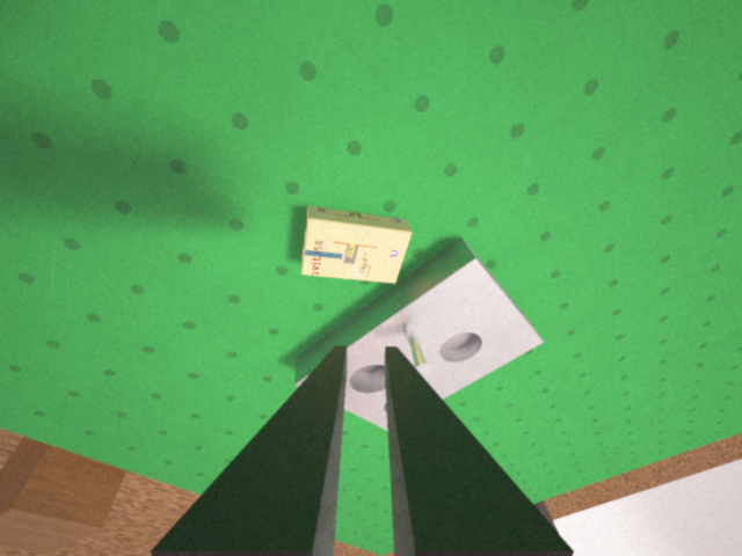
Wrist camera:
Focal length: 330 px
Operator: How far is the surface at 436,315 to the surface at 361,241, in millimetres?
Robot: 81 mm.
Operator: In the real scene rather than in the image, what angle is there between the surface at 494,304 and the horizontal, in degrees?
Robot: 0°.
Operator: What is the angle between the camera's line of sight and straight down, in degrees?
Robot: 38°.
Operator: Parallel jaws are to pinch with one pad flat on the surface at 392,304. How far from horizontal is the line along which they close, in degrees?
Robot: 0°.
